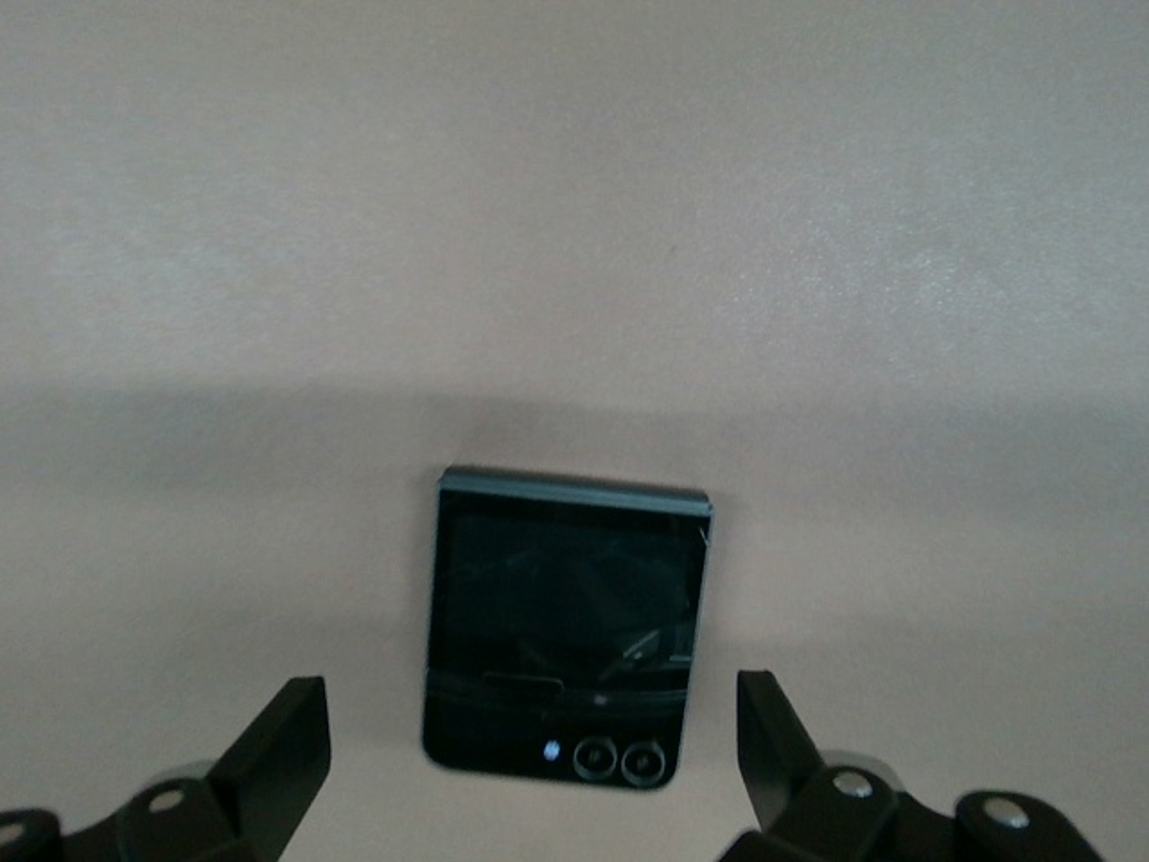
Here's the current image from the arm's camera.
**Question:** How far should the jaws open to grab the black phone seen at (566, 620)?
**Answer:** about 0.072 m

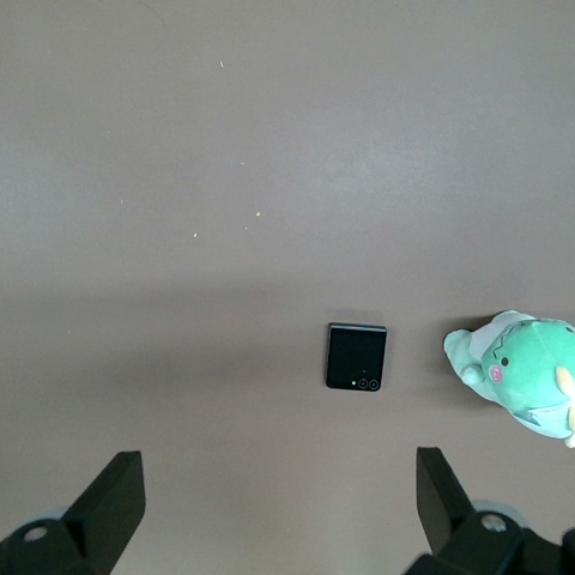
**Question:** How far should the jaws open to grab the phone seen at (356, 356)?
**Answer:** about 0.071 m

